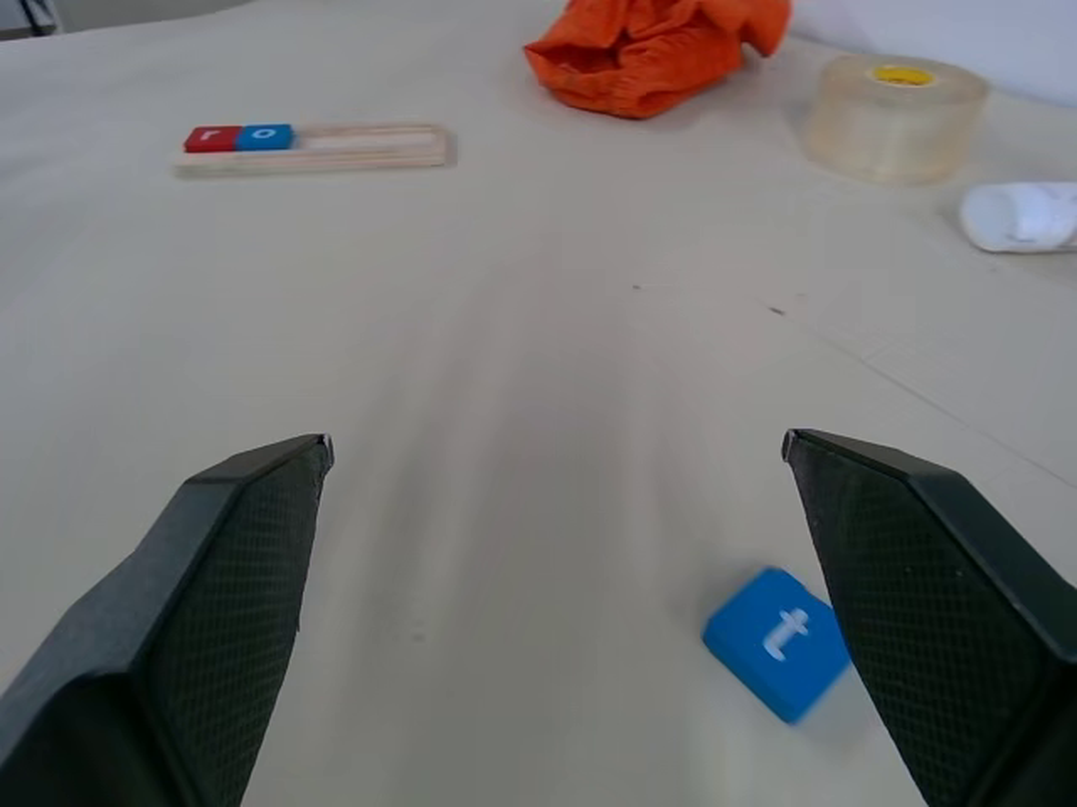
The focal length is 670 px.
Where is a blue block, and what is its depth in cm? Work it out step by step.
Pixel: (263, 135)
Opposite edges: (238, 137), (293, 137)
Apparent span = 293 - 238 = 55 px
Actual span ≈ 3.3 cm
Depth = focal length × actual span / apparent span = 670 × 3.3 / 55 = 40.2 cm
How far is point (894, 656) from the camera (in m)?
0.07
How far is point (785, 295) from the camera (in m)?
0.29
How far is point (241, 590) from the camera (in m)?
0.07
